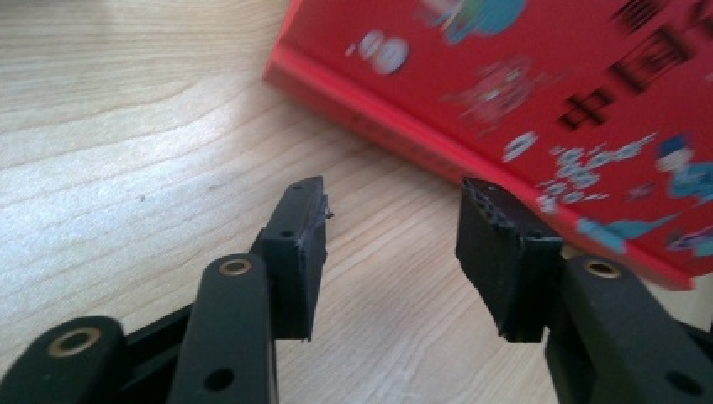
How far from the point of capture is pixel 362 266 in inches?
5.20

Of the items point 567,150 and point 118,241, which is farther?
point 567,150

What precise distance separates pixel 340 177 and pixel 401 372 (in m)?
0.073

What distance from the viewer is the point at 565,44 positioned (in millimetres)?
104

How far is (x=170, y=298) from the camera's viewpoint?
0.099 m

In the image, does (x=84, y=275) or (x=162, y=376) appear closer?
(x=162, y=376)

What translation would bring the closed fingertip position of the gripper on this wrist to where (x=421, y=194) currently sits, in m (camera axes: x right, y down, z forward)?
(0.018, -0.005, 0.046)

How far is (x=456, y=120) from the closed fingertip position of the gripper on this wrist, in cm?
4.2

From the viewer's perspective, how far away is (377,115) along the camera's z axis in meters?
0.121

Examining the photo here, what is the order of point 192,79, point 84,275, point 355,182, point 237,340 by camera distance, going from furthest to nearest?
point 355,182, point 192,79, point 84,275, point 237,340

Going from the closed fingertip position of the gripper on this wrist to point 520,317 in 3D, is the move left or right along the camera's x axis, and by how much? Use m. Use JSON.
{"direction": "right", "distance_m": 0.022}

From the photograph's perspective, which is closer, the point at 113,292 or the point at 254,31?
the point at 113,292

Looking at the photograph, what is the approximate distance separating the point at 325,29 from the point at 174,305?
0.291ft

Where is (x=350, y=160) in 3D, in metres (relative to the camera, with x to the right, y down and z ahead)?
(-0.002, -0.016, 0.143)

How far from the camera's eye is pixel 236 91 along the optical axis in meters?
0.127

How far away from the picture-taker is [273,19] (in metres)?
0.144

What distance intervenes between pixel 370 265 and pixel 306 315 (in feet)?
0.195

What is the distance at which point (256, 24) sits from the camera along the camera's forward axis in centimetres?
13.9

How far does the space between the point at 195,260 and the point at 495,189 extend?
8.5 cm

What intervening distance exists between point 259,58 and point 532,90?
3.77 inches

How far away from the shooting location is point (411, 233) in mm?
148

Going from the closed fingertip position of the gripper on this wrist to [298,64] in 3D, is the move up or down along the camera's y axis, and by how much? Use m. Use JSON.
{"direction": "up", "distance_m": 0.044}

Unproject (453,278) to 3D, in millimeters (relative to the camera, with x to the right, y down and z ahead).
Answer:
(40, 32, 153)

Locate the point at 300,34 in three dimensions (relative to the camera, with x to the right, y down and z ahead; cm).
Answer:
(-1.7, -5.0, 10.8)

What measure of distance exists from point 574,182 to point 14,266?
177 millimetres

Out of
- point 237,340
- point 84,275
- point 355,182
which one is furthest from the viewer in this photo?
point 355,182

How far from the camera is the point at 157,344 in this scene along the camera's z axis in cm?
6.5
